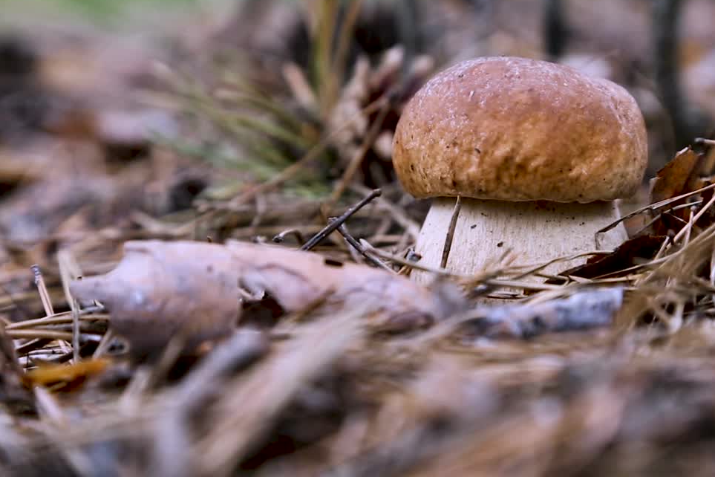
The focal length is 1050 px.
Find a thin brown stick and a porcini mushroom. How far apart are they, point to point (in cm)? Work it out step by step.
Thin brown stick: at (693, 192), depth ≈ 26.2 cm
Porcini mushroom: at (518, 162), depth ≈ 25.6 cm
Gap in the image plane ≈ 4.5 cm
Depth gap = 26.2 − 25.6 = 0.6 cm
Straight-line distance = √(gap in the image plane² + depth gap²) = √(4.5² + 0.6²) = 4.5 cm
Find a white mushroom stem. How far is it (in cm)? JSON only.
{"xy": [515, 235], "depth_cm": 27.3}
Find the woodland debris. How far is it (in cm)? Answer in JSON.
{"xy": [259, 270], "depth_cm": 23.0}
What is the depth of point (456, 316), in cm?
21.9
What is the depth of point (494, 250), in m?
0.274
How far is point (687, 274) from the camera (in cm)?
23.6
